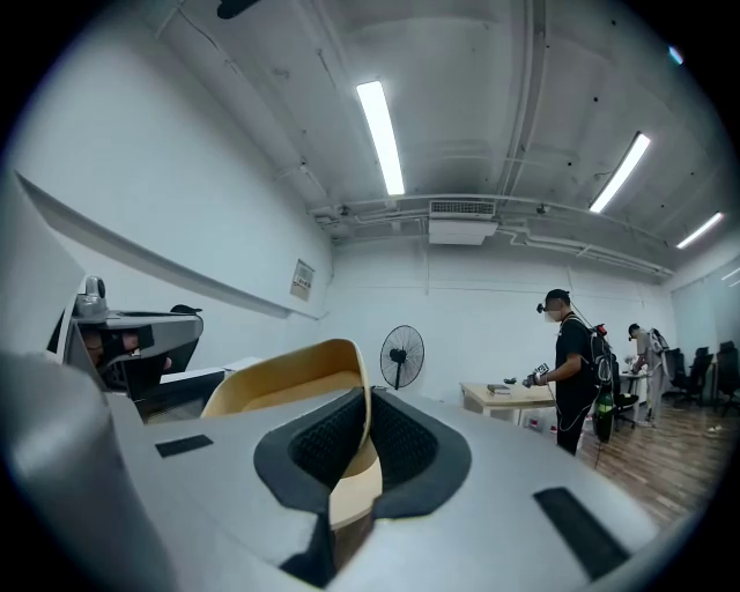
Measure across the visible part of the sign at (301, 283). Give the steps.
Real span ≈ 54.0 cm
Endpoints: (298, 297), (306, 263)
Span in the image = √((306 − 298)² + (297 − 263)²) = 35 px
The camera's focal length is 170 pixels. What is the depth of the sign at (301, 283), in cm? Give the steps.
Distance = focal length × real span ÷ span in the image = 170 × 54.0 ÷ 35 = 262.3 cm
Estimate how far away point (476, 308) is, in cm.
239.0
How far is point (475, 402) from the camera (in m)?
1.801
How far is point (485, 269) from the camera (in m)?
2.483
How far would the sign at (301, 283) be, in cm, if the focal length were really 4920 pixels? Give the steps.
Distance = focal length × real span ÷ span in the image = 4920 × 54.0 ÷ 35 = 7590.9 cm
